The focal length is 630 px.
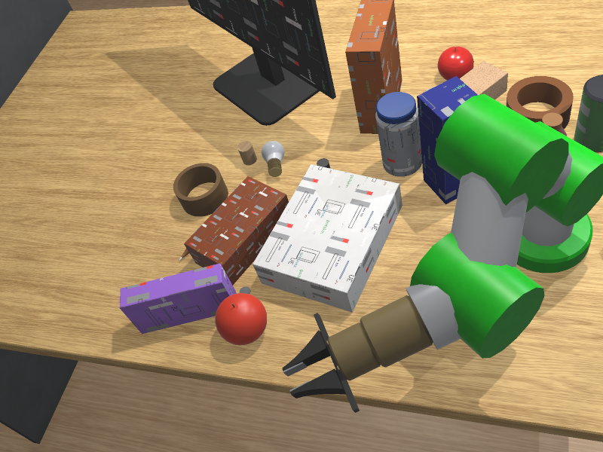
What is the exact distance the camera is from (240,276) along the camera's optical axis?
3.518 ft

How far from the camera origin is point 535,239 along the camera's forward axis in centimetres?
94.4

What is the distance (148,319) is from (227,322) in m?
0.153

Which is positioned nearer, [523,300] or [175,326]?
[523,300]

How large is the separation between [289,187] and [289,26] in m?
0.289

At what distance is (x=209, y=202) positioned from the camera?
115.1 cm

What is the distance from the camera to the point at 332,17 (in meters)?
1.470

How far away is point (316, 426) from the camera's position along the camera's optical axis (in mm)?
1608

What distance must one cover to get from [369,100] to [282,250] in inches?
13.30

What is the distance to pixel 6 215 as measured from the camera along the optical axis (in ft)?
4.227

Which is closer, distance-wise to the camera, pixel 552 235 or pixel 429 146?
pixel 552 235

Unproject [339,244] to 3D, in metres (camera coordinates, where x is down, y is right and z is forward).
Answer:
(0.029, 0.061, 0.996)

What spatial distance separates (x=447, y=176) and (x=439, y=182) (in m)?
0.031

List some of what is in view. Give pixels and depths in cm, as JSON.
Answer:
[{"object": "box", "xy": [238, 228], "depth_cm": 105.7}, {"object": "bulb", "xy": [273, 157], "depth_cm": 118.0}, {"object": "cylinder", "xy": [247, 153], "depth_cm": 120.6}]

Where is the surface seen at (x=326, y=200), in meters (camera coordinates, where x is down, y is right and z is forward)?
(-0.043, 0.043, 1.056)

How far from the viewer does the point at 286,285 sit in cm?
101.7

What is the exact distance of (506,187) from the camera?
27.08 inches

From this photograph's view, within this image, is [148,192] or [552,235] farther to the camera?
[148,192]
